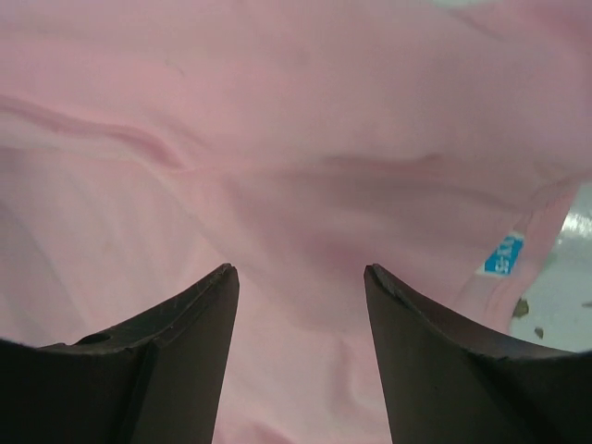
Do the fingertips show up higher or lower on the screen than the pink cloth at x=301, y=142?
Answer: Lower
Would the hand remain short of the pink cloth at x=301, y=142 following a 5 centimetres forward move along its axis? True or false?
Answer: True
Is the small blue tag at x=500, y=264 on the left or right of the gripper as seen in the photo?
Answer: Right
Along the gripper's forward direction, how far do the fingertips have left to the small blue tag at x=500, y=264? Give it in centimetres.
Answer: 1.4 centimetres
